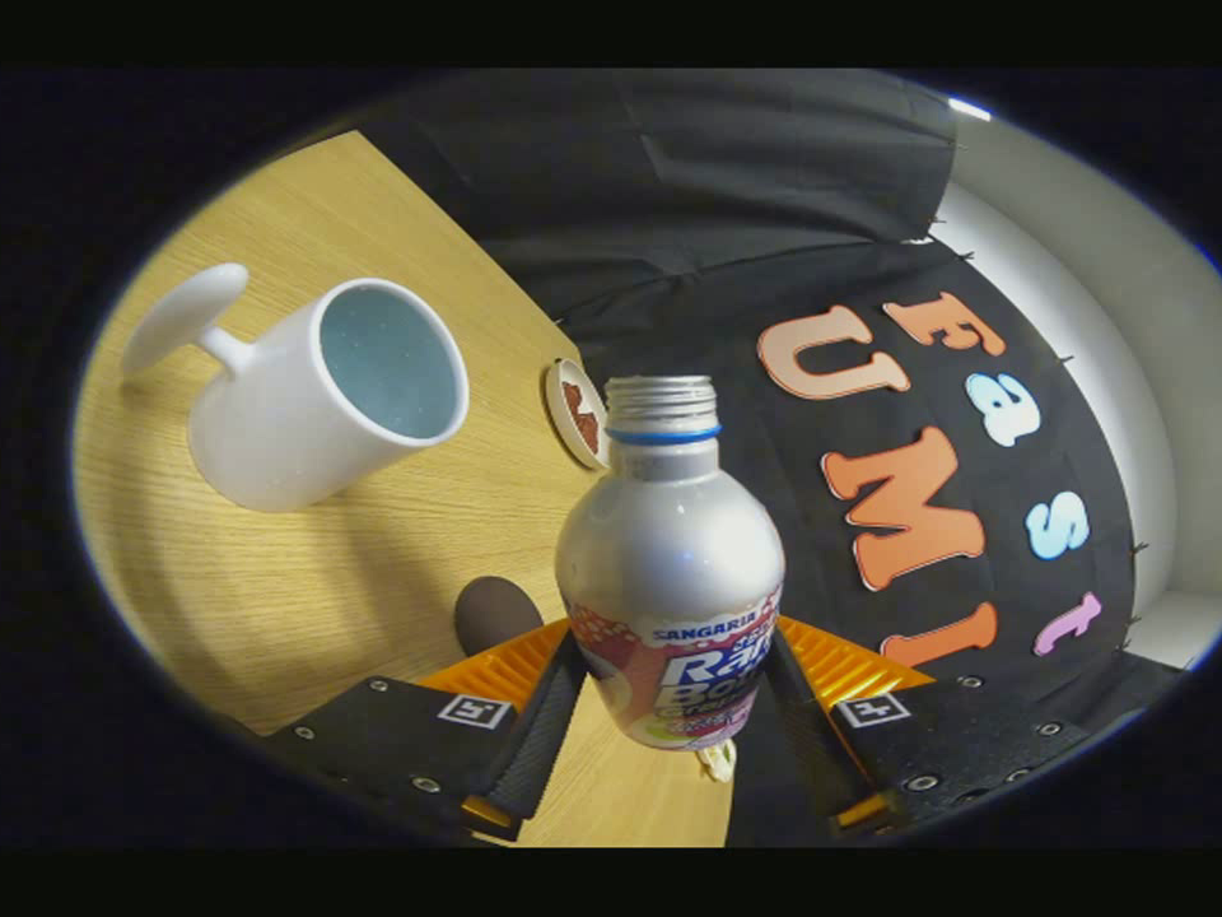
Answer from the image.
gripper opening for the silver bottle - 5.8 cm
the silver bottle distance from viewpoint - 9.2 cm
